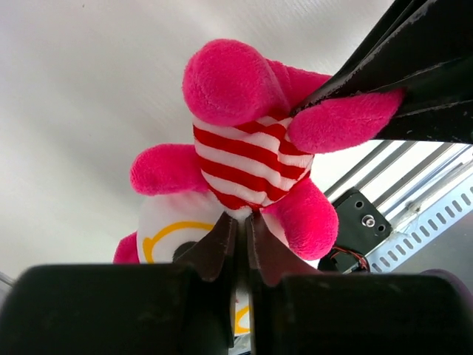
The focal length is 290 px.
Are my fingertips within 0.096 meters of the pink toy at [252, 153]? yes
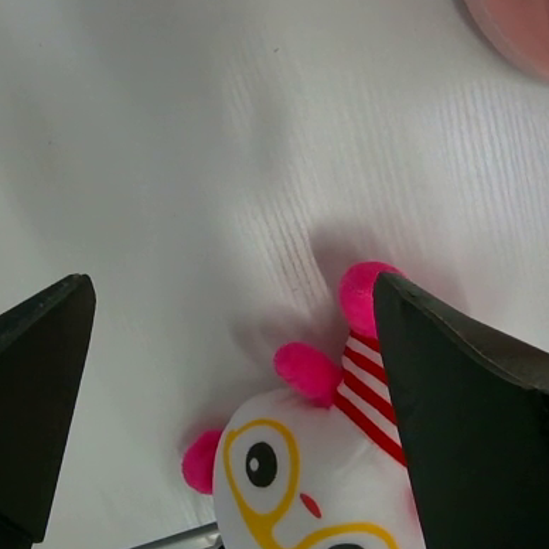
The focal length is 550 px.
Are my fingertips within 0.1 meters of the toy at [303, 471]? no
